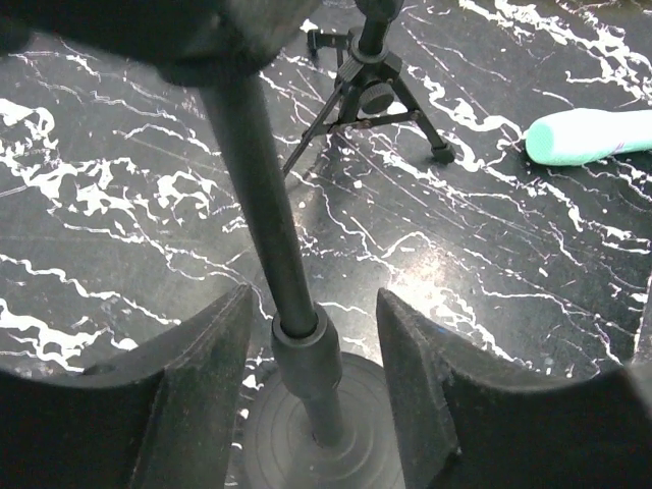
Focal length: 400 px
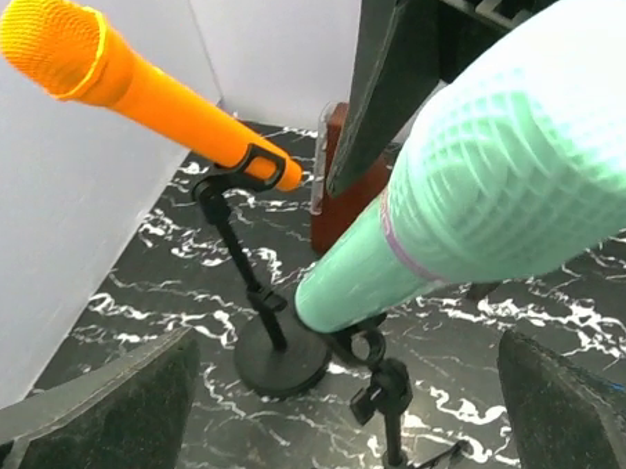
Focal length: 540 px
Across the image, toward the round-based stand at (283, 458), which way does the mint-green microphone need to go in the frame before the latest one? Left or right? Left
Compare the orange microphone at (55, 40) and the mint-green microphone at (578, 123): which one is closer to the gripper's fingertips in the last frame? The mint-green microphone
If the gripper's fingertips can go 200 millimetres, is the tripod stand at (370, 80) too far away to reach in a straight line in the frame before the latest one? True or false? False
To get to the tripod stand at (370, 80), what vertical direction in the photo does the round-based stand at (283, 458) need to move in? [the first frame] Up
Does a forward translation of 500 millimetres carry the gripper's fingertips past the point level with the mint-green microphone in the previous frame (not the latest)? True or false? True
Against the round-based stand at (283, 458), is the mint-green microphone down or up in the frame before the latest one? Up
